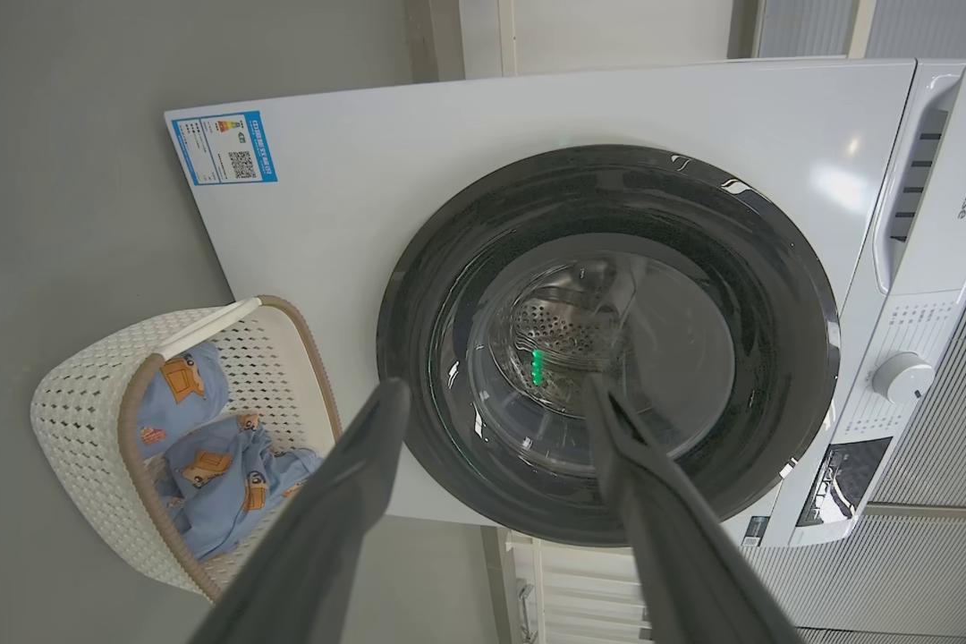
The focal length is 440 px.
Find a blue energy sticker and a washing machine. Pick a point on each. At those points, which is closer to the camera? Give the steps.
Blue energy sticker: at (224, 146), depth ≈ 42.2 cm
Washing machine: at (698, 231), depth ≈ 38.0 cm
Compare the depths: 38.0 < 42.2
Closer to the camera: washing machine
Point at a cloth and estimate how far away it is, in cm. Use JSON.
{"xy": [184, 396], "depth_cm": 40.5}
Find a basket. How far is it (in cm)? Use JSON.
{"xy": [89, 392], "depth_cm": 31.6}
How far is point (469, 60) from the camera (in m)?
1.040
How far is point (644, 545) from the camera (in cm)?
7.3
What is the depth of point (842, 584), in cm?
165.3
